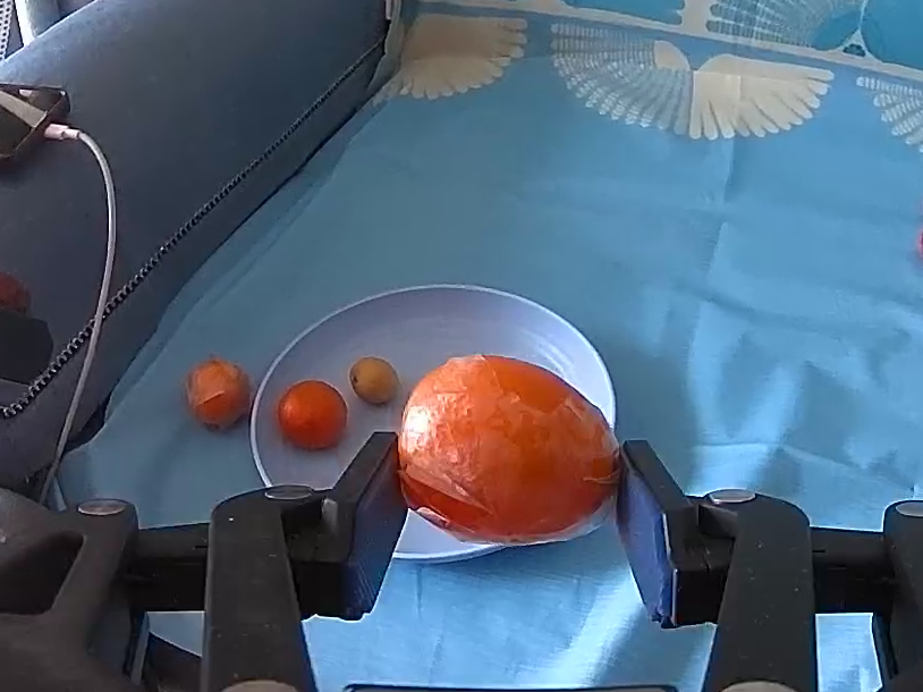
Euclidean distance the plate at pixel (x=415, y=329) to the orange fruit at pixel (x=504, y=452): 395 mm
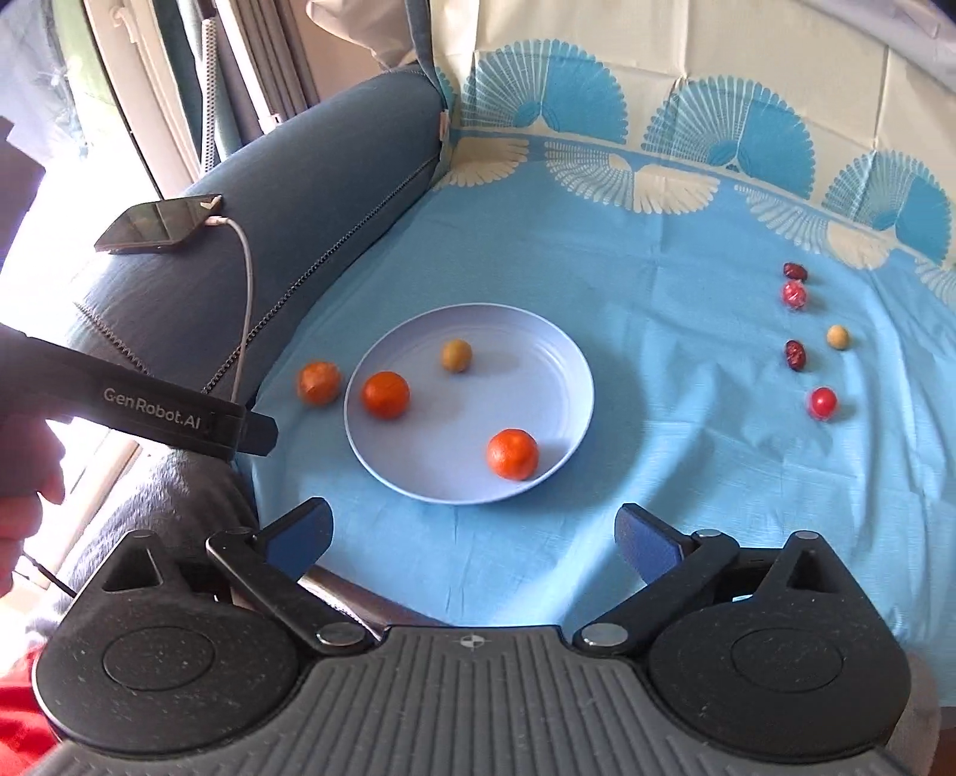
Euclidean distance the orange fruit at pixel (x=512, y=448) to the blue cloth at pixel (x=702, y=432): 150 mm
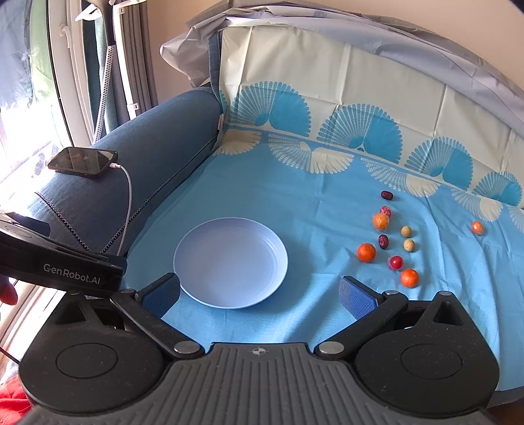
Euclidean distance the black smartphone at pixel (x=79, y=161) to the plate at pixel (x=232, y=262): 361 mm
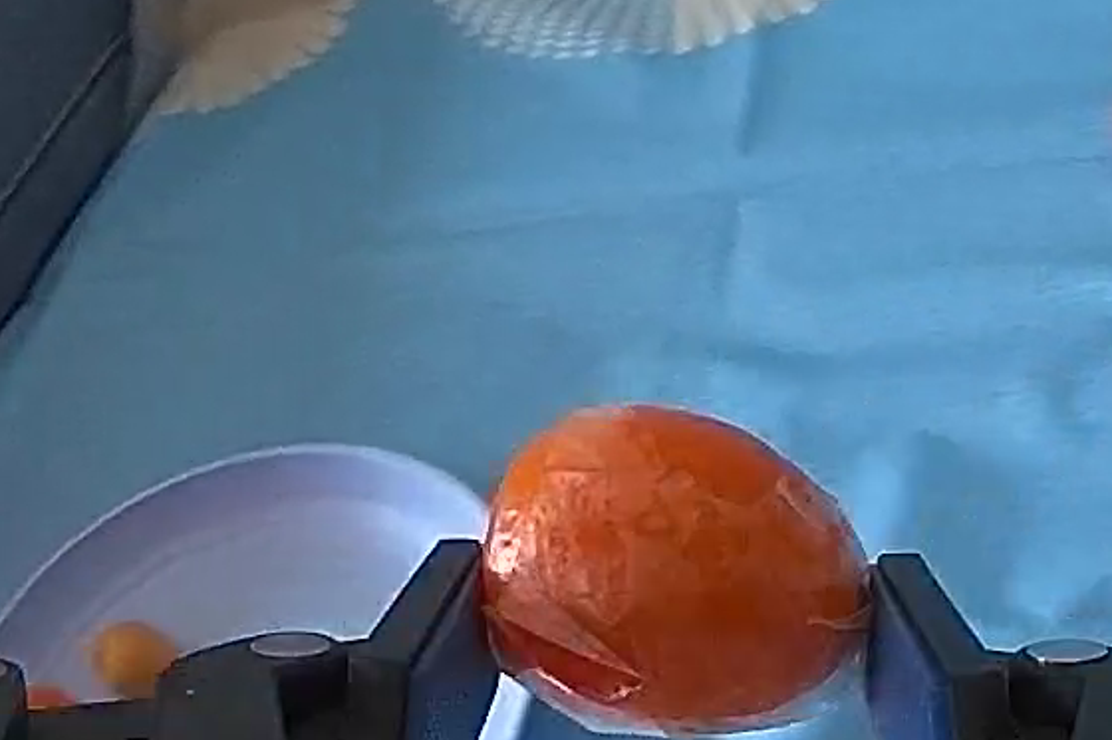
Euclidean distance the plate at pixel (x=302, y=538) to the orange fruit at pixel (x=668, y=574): 371 mm
